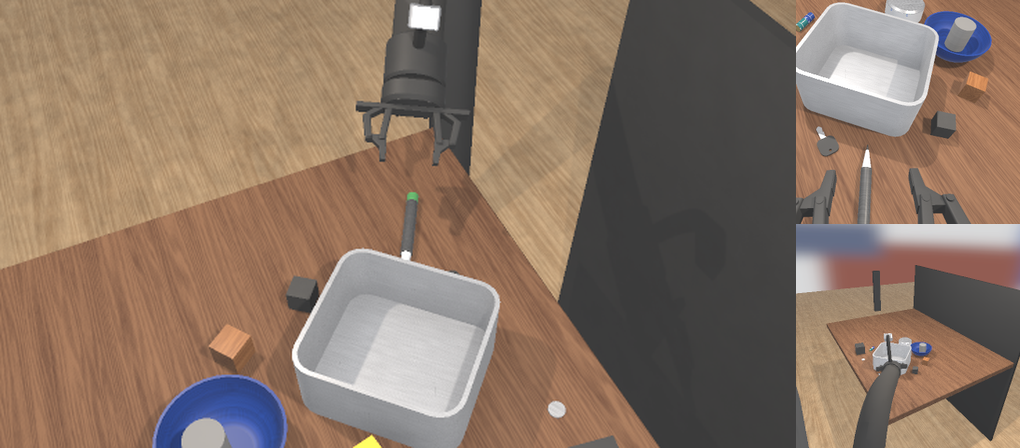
Work out how far the key at (826, 143) is from the camera's viewpoint. I need it in cm. Answer: 27.1 centimeters.
How far is it from the marker at (864, 204) over to the cylinder at (960, 34)? I need it in cm. Answer: 34.3 centimeters.
For the log: distance between the bin at (866, 65) and the block at (943, 124)? I need it in cm. Answer: 17.6 centimeters.
What's the distance to the bowl at (972, 46) from the camera position? I need it in cm. Answer: 44.9 centimeters.
What's the depth to the spot at (802, 154)? I need it in cm. Answer: 25.7 centimeters.
I'd like the distance from the camera to the spot at (855, 61). I need it in cm. Answer: 36.8 centimeters.
Could you work out the distance between the key at (826, 143) and the bowl at (972, 46)? I need it in cm. Answer: 35.0 centimeters.
